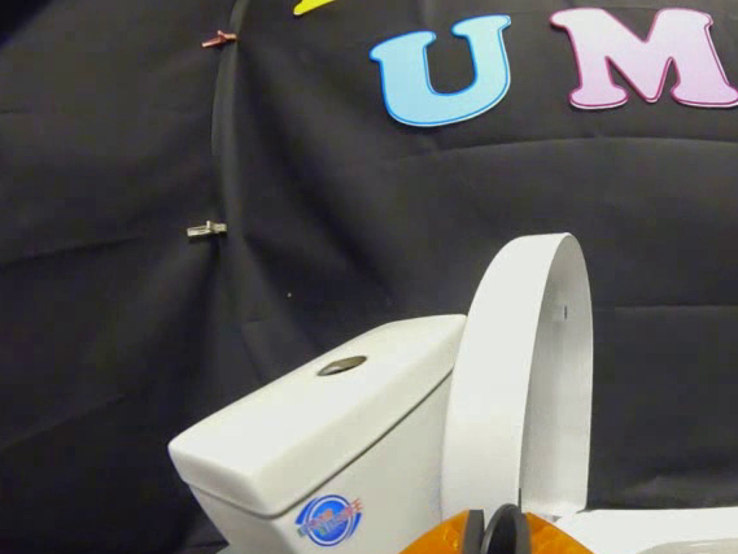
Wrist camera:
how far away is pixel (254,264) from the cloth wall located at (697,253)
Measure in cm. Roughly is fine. That's roughly 92 centimetres.
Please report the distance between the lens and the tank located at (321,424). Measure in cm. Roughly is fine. 23 centimetres, roughly.
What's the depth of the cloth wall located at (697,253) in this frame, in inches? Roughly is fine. Maybe 23 inches.
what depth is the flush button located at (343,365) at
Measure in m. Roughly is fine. Approximately 0.35 metres.
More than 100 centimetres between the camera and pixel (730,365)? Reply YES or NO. NO
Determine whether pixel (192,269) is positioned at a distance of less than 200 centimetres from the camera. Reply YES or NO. YES
